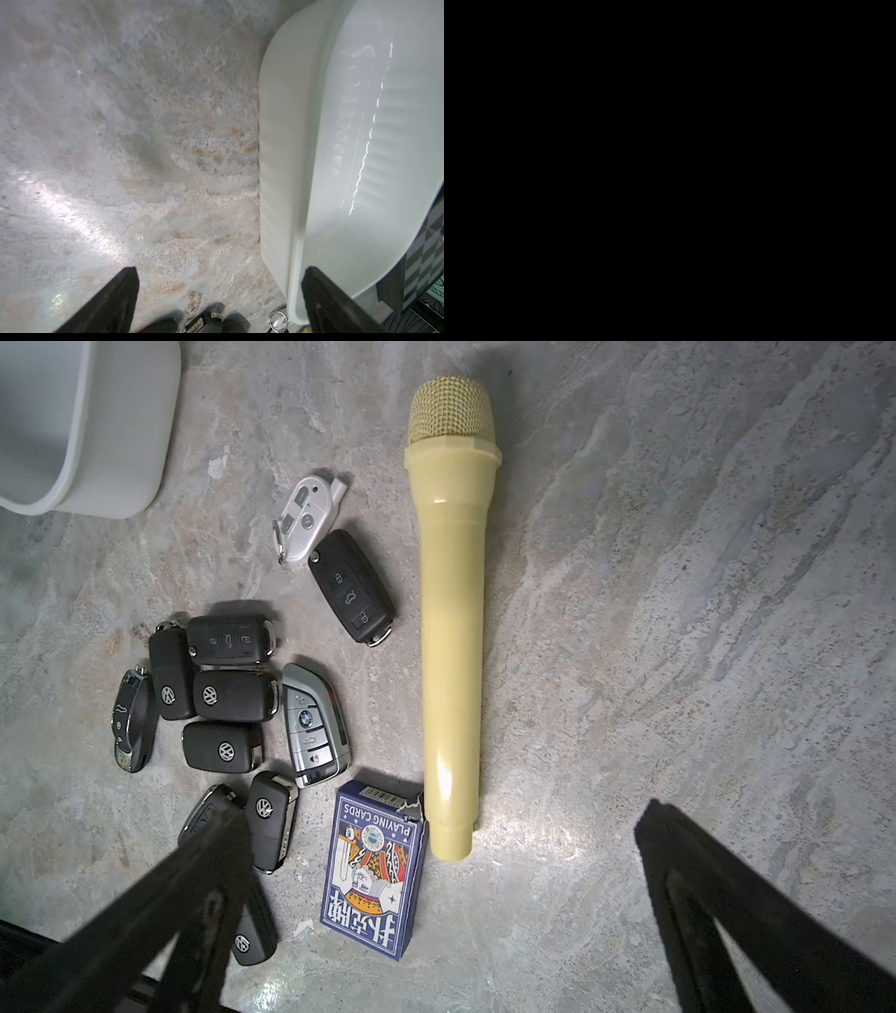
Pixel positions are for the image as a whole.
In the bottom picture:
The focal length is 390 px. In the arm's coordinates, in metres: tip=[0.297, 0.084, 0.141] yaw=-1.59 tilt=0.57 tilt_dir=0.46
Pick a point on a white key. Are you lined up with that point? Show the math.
White key: at (305, 513)
Where the gripper would land: (506, 765)
Offset right in the picture: about -0.128 m
Offset up in the picture: about 0.147 m
Picture right, in the arm's axes = (cos(yaw), sin(yaw)) = (cos(-1.59), sin(-1.59)) = (-0.019, -1.000)
Picture up, in the arm's axes = (-sin(yaw), cos(yaw)) = (1.000, -0.019)
Move = offset right * picture right + offset up * picture up = -0.128 * (-0.019, -1.000) + 0.147 * (1.000, -0.019) = (0.149, 0.125) m
New position = tip + move = (0.297, 0.084) + (0.149, 0.125) = (0.446, 0.209) m
Distance to move = sqrt(0.149^2 + 0.125^2) = 0.194 m
Lined up (within 0.02 m)? 0.194 >= 0.02, so no
